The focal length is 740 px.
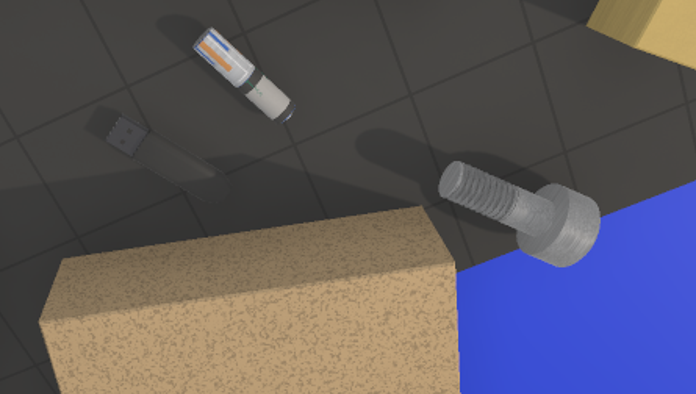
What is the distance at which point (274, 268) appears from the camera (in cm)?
28.1

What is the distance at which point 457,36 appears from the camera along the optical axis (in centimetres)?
29.1

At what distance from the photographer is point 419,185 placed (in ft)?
1.031

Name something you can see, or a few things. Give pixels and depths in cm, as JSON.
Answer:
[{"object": "box", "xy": [265, 382], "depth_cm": 28.4}, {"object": "bolt", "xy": [540, 219], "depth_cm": 30.3}, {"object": "battery", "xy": [244, 75], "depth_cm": 27.2}, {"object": "cube", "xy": [684, 2], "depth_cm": 26.1}]

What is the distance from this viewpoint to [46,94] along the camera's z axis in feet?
0.893

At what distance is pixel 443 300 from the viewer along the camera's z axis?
0.920ft

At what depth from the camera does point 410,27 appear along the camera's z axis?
0.938ft
